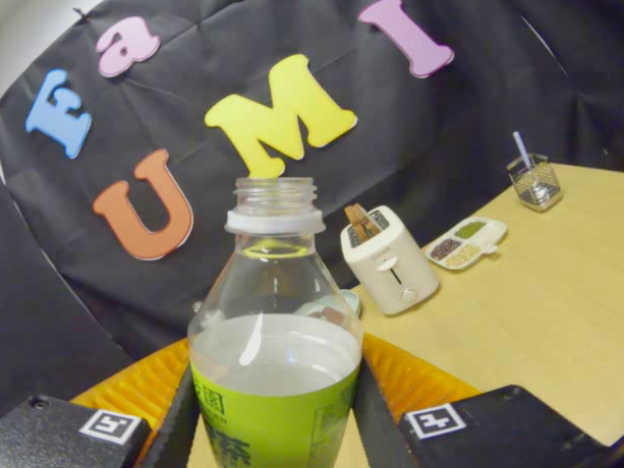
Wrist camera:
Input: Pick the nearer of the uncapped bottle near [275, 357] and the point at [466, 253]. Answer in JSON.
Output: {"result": "uncapped bottle near [275, 357]"}
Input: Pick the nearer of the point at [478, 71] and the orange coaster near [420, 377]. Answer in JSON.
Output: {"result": "orange coaster near [420, 377]"}
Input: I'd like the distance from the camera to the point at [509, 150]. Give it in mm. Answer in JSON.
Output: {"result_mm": 796}
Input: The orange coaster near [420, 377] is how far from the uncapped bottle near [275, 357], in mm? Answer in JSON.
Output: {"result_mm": 53}
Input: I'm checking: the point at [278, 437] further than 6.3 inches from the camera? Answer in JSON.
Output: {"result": false}
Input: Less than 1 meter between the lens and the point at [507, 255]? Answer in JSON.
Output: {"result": true}
